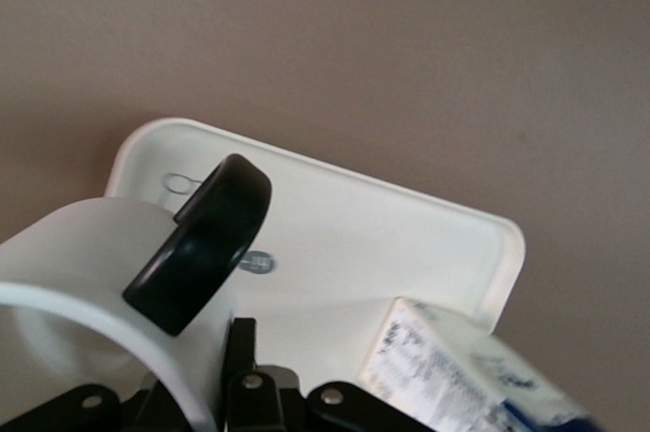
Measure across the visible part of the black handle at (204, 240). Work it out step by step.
True size ≈ 4.1 cm
Endpoints: (146, 317), (259, 170)
Size in pixels = √((259 - 146)² + (317 - 170)²) = 185 px
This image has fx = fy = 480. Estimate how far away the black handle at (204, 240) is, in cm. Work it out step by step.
Distance = focal length · true size / size in pixels = 480 · 4.1 / 185 = 10.6 cm
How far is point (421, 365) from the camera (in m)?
0.322
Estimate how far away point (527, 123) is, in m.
0.358
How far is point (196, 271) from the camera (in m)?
0.103
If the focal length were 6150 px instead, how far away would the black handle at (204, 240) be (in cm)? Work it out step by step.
Distance = focal length · true size / size in pixels = 6150 · 4.1 / 185 = 136.3 cm
